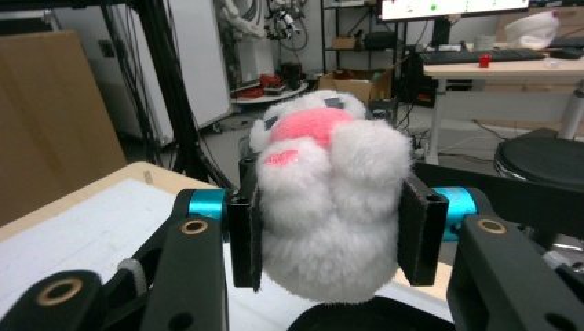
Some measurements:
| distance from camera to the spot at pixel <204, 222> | 7.0 cm |
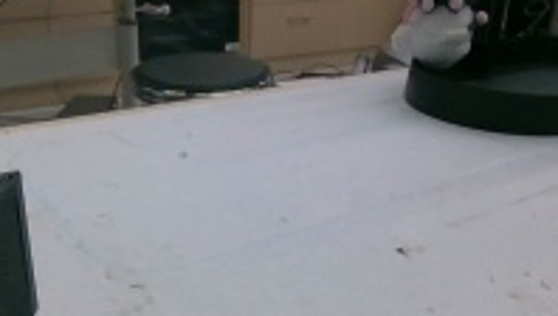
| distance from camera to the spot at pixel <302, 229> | 28.8 cm |
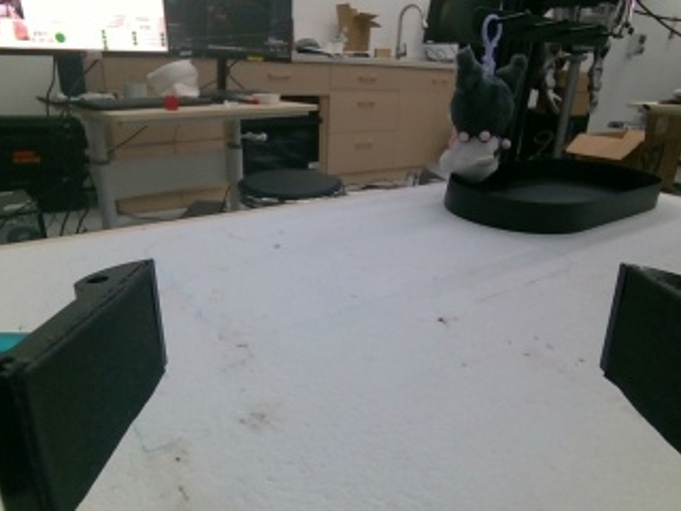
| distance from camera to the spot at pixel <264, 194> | 127.0 cm |
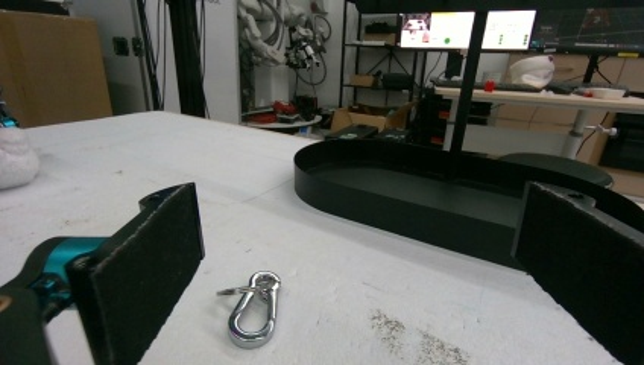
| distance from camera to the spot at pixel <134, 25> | 195.1 cm |
